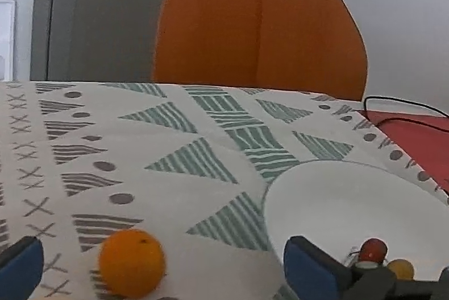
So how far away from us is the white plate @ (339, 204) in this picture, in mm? Around 338 mm.
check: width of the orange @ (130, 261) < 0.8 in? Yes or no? No.
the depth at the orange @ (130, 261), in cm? Around 24.0 cm.
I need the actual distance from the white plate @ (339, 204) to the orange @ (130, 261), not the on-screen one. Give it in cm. Around 19.6 cm.
